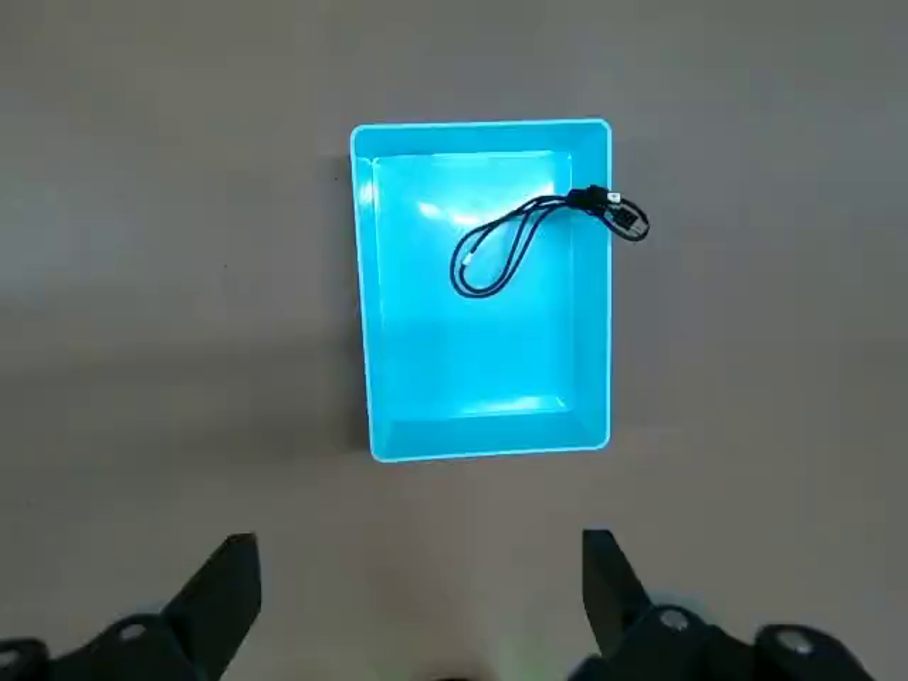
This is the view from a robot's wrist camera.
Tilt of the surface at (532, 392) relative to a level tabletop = 1 deg
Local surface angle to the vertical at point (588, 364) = 5 deg
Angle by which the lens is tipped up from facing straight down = 10 deg
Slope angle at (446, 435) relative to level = 85 deg
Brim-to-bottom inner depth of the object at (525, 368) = 9.1 cm
